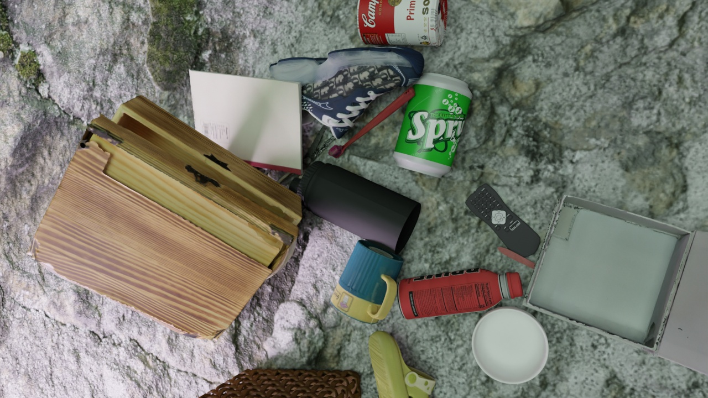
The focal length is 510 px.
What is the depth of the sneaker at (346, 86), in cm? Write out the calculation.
Opposite edges: (269, 71), (423, 71)
Physical size across the line of sight ≈ 23.6 cm
Apparent size = 423 − 269 = 154 px
Distance = focal length × physical size / apparent size = 510 × 23.6 / 154 = 78.2 cm
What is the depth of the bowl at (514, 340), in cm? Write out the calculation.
Opposite edges: (471, 345), (548, 345)
Physical size across the line of sight ≈ 11.1 cm
Apparent size = 548 − 471 = 77 px
Distance = focal length × physical size / apparent size = 510 × 11.1 / 77 = 73.5 cm
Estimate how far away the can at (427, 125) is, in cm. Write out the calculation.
Opposite edges: (447, 75), (418, 172)
Physical size across the line of sight ≈ 14.9 cm
Apparent size = √((447 − 418)² + (172 − 75)²) = 101 px
Distance = focal length × physical size / apparent size = 510 × 14.9 / 101 = 75.2 cm
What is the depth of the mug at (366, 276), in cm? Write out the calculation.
Opposite edges: (387, 246), (353, 319)
Physical size across the line of sight ≈ 12.2 cm
Apparent size = √((387 − 353)² + (319 − 246)²) = 81 px
Distance = focal length × physical size / apparent size = 510 × 12.2 / 81 = 76.8 cm
